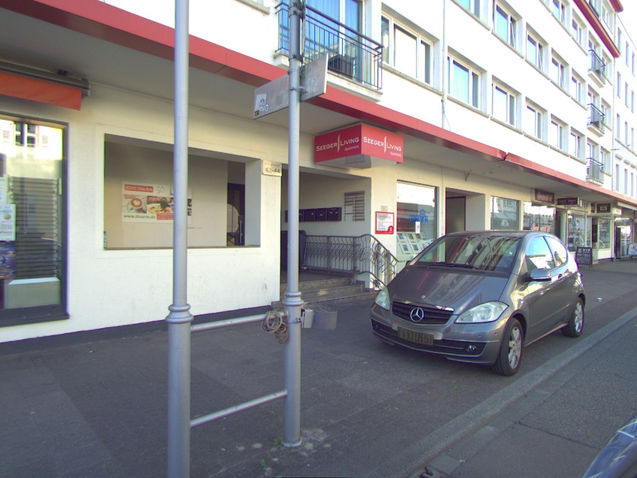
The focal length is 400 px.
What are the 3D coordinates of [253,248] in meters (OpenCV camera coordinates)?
(-1.14, 0.16, 6.88)

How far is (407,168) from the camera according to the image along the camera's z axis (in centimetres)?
999

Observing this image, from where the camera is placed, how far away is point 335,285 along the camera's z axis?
875 cm

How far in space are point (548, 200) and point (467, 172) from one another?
710 cm

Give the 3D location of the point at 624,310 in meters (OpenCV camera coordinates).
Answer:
(6.25, 1.40, 8.17)

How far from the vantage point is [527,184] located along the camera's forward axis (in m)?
15.4

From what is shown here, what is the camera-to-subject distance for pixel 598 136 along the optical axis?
74.1 feet

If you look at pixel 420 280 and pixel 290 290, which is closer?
pixel 420 280

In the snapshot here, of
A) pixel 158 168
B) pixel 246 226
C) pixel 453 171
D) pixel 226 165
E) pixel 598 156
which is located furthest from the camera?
pixel 598 156

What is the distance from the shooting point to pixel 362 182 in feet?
30.3

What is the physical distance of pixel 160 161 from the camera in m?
7.75

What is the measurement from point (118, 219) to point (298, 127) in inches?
225

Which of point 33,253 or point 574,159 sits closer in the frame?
point 33,253

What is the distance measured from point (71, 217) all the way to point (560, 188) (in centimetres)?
1820

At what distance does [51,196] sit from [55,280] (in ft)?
3.38

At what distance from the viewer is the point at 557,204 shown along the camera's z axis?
18409mm

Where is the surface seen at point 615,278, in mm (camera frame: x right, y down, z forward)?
(10592, 1364, 14257)

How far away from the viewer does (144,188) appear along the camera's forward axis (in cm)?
755

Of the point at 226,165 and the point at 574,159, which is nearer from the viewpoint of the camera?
the point at 226,165

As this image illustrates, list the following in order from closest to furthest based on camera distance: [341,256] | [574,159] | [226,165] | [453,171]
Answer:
1. [226,165]
2. [341,256]
3. [453,171]
4. [574,159]

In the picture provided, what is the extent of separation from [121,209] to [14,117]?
9.25ft

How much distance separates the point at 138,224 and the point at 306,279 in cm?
350

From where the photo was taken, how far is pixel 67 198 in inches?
196
